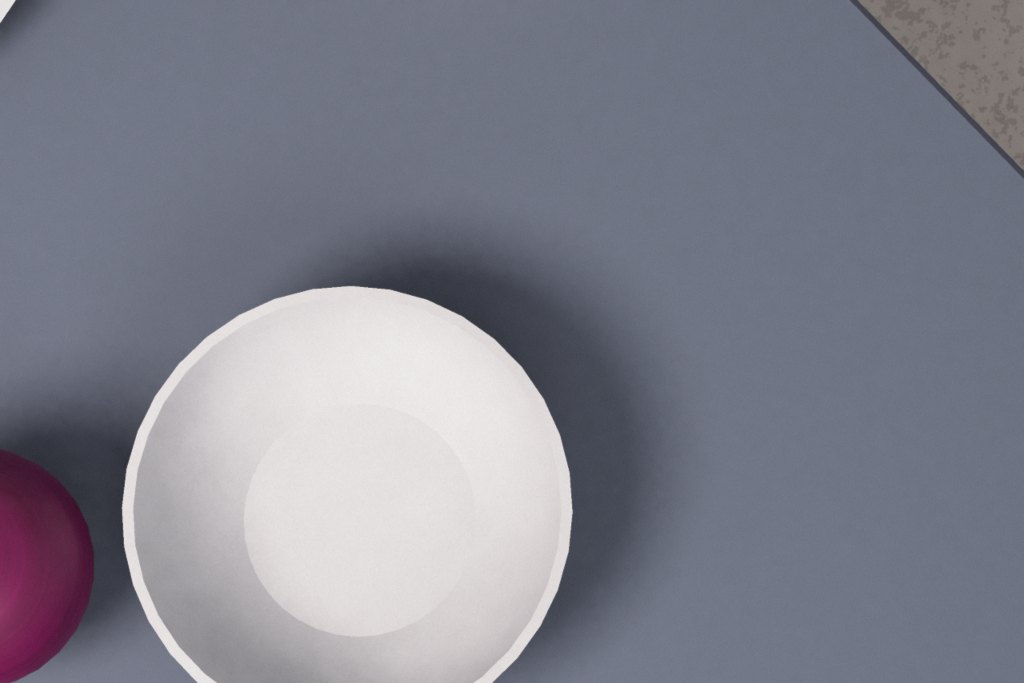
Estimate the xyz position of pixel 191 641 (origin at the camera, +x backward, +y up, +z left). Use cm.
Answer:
(-92.5, -8.2, 8.8)

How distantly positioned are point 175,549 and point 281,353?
62 mm

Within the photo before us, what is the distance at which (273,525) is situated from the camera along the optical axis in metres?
0.952

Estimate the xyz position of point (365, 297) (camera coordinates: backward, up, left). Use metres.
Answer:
(-0.926, 0.012, 0.040)

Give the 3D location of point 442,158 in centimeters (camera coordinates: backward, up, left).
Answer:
(-96.7, 5.2, 2.0)

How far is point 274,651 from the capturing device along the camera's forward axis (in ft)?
3.083

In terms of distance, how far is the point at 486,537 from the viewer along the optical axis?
94.5 cm

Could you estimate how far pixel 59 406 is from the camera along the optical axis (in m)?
0.965

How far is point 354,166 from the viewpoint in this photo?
0.968m

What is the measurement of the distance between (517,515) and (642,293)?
0.074 m

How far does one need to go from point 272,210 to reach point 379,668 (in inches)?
5.34

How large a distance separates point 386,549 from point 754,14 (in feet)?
0.608

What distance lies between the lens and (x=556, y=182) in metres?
0.964

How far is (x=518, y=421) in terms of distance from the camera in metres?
0.934

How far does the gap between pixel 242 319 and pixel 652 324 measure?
11.8 cm

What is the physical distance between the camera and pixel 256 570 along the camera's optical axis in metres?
0.951

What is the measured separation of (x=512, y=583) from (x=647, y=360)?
7.6 cm

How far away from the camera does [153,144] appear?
3.192 feet
